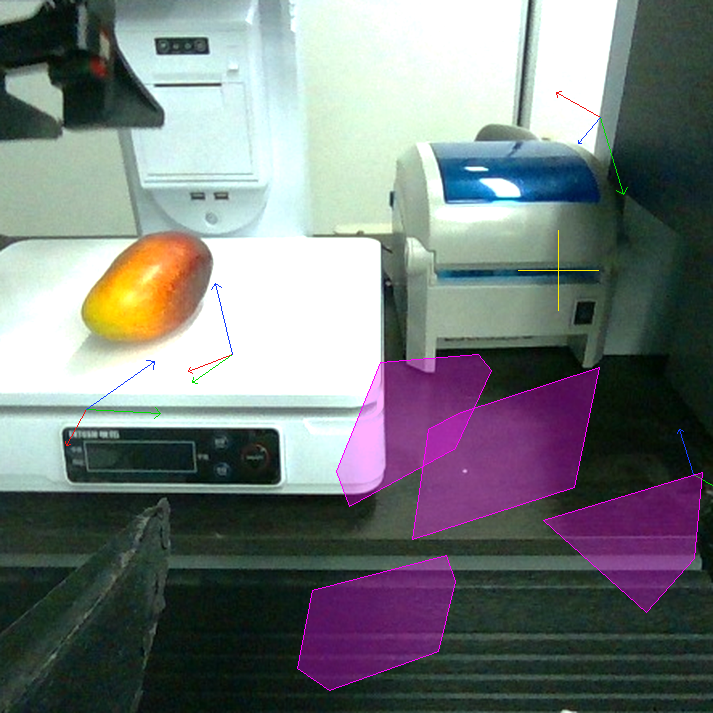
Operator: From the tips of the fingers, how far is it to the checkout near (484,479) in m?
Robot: about 0.360 meters
